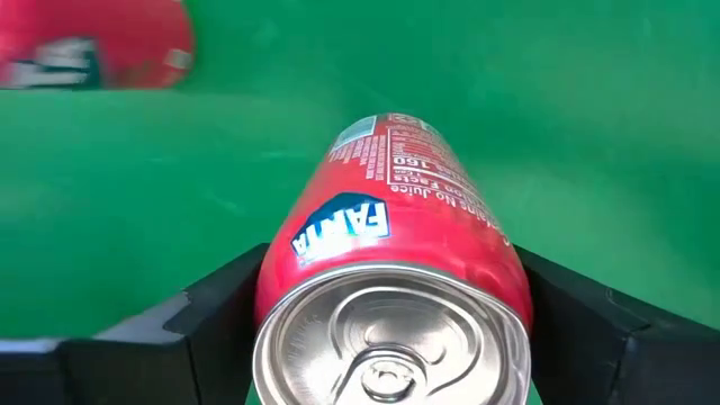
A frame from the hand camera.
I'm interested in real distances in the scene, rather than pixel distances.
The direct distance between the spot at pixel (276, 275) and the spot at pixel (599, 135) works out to 20.1 cm.
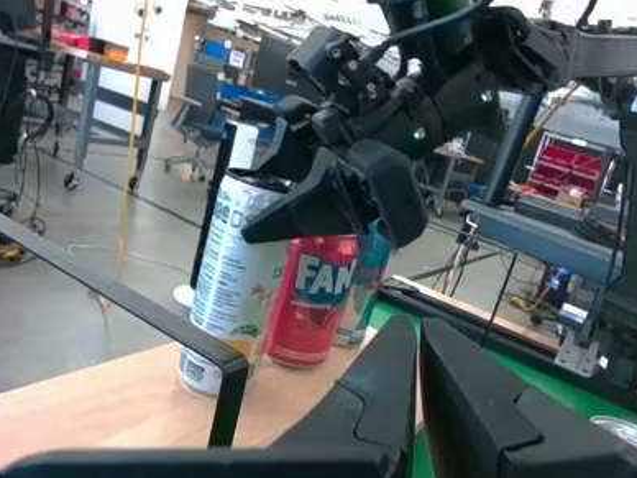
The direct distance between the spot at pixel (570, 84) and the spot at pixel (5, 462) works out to 46.1 cm.
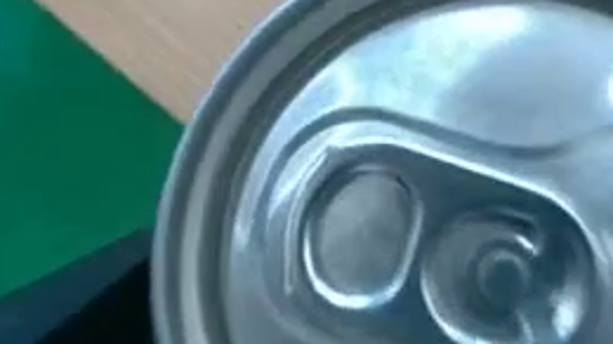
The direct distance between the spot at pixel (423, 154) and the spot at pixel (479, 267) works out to 1.4 cm.
